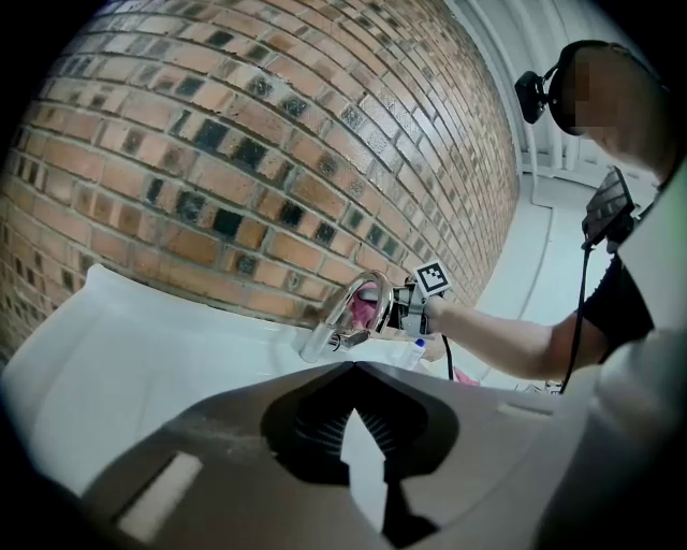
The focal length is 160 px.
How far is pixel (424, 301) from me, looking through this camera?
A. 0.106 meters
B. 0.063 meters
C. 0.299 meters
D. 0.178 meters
C
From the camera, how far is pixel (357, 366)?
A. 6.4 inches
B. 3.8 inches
B
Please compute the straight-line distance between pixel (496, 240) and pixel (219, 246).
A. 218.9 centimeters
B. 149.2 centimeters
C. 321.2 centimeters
B
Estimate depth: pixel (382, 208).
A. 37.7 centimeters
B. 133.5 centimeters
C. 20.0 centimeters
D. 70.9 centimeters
A
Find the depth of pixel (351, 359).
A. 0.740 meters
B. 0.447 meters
B
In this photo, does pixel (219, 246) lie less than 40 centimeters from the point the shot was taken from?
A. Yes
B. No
A
